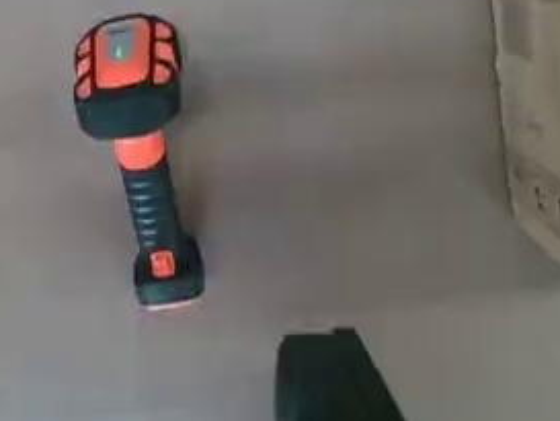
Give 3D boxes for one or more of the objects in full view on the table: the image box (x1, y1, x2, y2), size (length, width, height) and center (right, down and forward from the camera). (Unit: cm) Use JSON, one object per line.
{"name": "orange and black scanner", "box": [74, 14, 205, 310], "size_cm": [19.8, 6.8, 9.8], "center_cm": [-8.5, -3.3, 54.0]}

